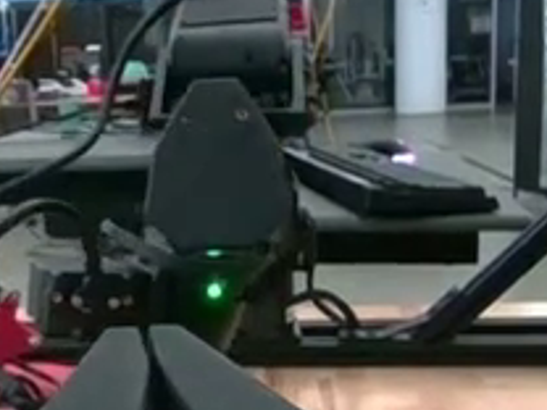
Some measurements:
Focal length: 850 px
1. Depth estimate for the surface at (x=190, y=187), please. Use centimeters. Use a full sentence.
The surface at (x=190, y=187) lies at roughly 35.5 centimeters from the camera.
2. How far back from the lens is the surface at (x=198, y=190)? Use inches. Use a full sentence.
The range from the camera to the surface at (x=198, y=190) is 14.0 inches.
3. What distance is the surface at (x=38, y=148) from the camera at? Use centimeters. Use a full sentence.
In camera coordinates, the surface at (x=38, y=148) has a depth of 119.7 centimeters.
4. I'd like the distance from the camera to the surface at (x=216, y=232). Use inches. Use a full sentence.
The surface at (x=216, y=232) lies at roughly 14.0 inches from the camera.
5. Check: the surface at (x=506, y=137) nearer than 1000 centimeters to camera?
Yes.
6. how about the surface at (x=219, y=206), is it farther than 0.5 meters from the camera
No.
